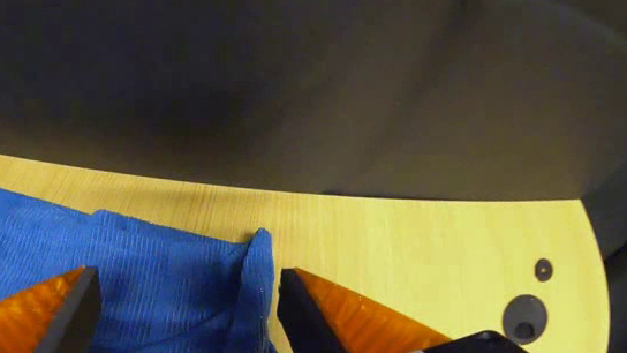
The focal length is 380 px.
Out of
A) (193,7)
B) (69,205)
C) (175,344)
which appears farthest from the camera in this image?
(69,205)

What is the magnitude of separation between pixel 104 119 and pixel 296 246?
168 mm

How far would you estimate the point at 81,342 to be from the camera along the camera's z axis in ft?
0.33

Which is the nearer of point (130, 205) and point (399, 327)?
point (399, 327)

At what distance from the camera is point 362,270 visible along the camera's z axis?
26.2cm

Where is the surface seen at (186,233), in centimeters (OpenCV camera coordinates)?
(-8.7, 4.7, 24.8)

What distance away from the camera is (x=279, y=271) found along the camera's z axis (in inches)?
9.80

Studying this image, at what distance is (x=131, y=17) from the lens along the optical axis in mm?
140

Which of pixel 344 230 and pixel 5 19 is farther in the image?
pixel 344 230

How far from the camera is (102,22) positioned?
139 mm

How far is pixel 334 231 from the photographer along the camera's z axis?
0.28 meters

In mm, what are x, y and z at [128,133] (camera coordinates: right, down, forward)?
(-122, -32, 221)

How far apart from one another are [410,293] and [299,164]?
5.36 inches

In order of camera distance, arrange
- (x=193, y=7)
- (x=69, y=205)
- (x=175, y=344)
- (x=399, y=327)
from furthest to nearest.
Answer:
(x=69, y=205), (x=175, y=344), (x=193, y=7), (x=399, y=327)

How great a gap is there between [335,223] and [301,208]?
30mm

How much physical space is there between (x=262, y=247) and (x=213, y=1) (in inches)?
6.96

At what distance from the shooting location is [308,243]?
26.9cm

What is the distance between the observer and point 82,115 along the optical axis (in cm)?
20.2

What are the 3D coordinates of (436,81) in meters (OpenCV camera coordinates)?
(0.070, -0.054, 0.190)

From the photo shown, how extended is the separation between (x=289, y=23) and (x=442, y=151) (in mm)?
151

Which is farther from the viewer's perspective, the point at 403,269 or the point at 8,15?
the point at 403,269

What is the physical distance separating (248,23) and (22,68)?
14.1 centimetres

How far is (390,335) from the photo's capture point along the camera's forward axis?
0.365 ft
